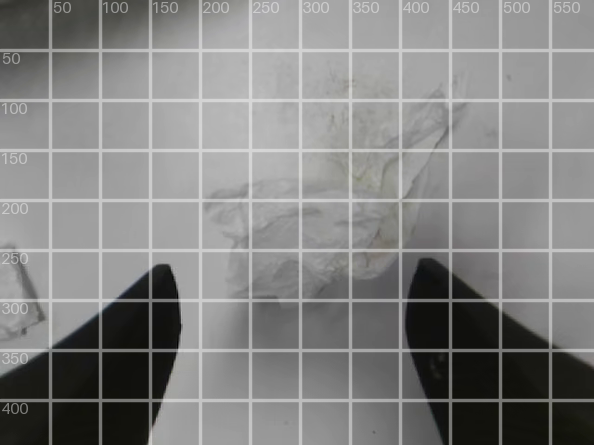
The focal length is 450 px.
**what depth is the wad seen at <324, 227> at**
Around 18.1 cm.

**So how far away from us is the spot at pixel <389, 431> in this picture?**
19.6 cm, roughly.

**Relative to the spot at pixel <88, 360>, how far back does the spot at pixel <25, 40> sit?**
The spot at pixel <25, 40> is 11.2 cm farther back.

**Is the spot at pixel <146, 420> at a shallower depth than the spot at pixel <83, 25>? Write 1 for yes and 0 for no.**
1

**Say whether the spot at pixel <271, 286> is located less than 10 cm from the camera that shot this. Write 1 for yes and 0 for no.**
0

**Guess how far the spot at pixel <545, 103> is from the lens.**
18.0 cm.

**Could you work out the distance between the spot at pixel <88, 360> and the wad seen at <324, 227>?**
Roughly 11.6 cm in a straight line.

